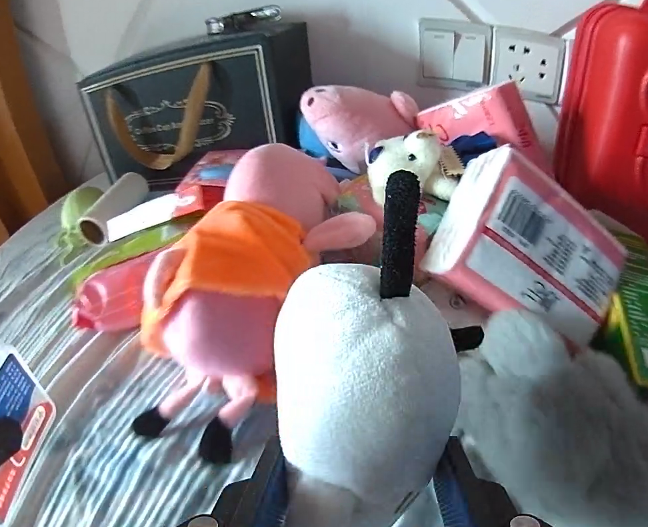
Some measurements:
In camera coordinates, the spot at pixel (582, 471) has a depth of 5 inches.
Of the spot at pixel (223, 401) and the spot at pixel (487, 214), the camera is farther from the spot at pixel (223, 401).
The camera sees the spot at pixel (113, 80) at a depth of 16 inches.
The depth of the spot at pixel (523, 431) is 6 inches.
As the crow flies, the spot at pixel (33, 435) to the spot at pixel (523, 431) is 11 inches.
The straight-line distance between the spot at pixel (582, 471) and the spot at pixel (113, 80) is 22 inches.
